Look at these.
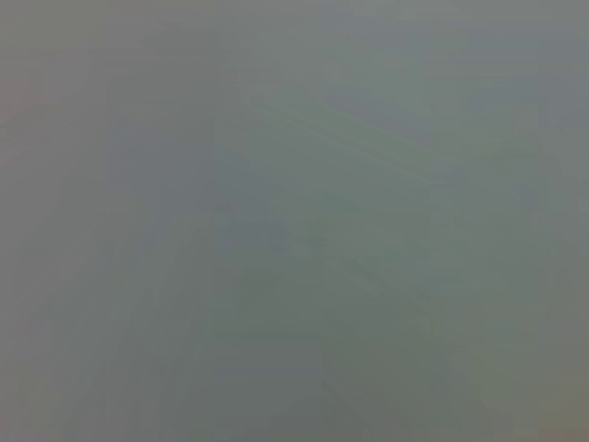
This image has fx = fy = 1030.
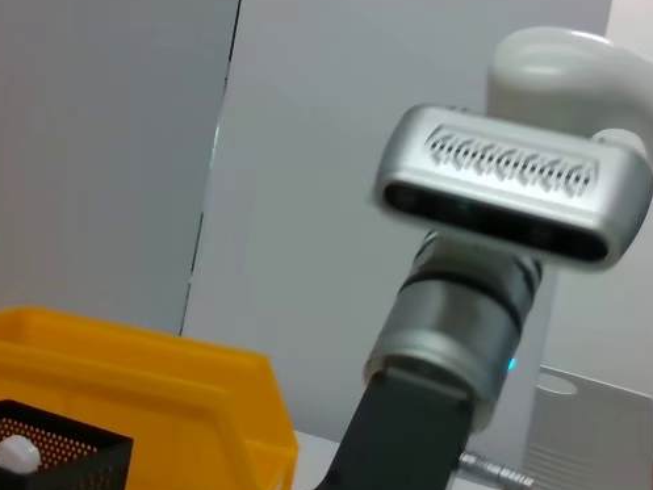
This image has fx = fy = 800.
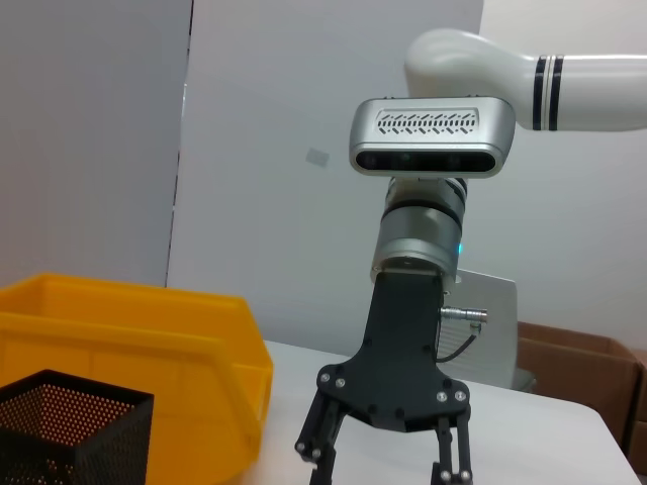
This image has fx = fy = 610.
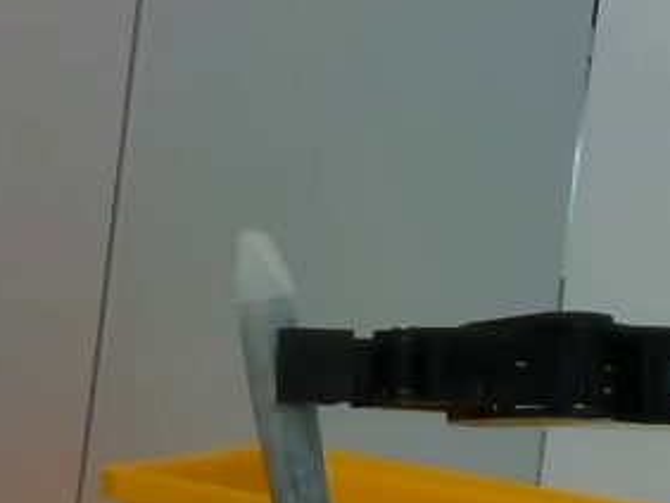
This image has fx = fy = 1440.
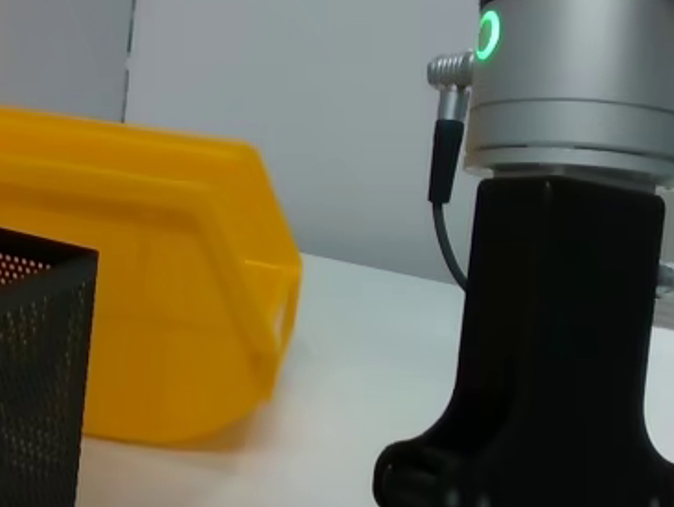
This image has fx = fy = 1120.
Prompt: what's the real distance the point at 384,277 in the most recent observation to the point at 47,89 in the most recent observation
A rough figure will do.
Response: Roughly 29 cm.

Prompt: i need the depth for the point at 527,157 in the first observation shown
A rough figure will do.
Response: Roughly 45 cm.

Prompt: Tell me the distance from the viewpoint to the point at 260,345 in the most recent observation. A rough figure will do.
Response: Roughly 47 cm.

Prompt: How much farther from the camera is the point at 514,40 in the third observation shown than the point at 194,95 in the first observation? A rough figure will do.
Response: 212 cm.

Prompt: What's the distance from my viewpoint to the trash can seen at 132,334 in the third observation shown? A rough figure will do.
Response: Roughly 43 cm.

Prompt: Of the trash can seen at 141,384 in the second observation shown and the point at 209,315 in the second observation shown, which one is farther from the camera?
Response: The point at 209,315 in the second observation shown.

